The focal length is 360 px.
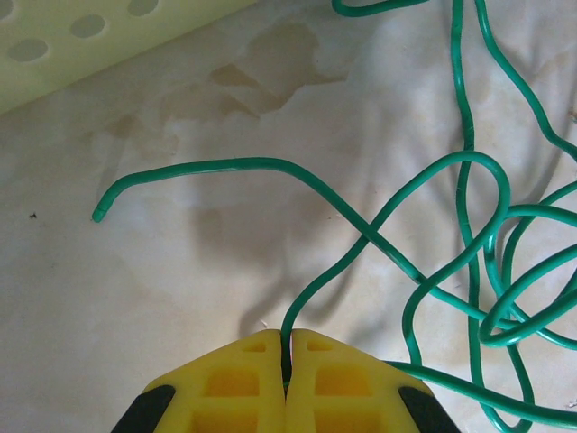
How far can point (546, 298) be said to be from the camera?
12.9 centimetres

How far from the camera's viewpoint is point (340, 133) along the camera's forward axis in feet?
0.398

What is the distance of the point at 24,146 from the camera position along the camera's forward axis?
0.101m

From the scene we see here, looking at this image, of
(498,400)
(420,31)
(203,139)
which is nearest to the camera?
(498,400)

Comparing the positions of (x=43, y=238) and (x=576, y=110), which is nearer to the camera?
(x=43, y=238)

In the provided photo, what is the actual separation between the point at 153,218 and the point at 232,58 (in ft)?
0.192

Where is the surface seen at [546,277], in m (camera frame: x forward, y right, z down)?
(0.130, 0.098, 0.021)

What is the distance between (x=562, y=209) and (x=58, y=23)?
16.0cm

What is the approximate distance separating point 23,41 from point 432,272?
13.2 cm

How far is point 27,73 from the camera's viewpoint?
0.090 m

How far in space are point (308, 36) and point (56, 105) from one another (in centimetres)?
8.4

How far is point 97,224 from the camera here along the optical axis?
4.04 inches

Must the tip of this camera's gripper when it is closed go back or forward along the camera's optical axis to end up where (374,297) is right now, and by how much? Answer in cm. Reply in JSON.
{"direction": "forward", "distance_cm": 2.3}

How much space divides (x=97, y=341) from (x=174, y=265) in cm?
2.9

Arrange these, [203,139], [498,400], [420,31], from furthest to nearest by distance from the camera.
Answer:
[420,31], [203,139], [498,400]

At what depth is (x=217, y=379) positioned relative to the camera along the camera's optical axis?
0.237 feet

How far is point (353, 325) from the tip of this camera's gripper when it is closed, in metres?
0.030

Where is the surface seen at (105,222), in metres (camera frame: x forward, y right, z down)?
(0.103, -0.052, 0.001)

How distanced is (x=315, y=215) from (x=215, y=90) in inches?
2.03

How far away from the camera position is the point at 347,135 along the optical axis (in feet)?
0.399

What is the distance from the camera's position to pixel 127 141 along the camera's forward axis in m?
0.107

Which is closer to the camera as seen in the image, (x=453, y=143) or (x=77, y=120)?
(x=77, y=120)

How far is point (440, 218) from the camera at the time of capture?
125mm

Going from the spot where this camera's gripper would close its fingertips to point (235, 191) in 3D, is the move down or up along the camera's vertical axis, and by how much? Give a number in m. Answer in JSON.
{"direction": "up", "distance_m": 0.043}

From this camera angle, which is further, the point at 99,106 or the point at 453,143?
the point at 453,143

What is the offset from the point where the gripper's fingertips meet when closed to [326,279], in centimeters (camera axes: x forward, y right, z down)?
(1.7, 1.3, -1.6)

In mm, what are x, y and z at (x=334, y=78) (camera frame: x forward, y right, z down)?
(123, 18, -49)
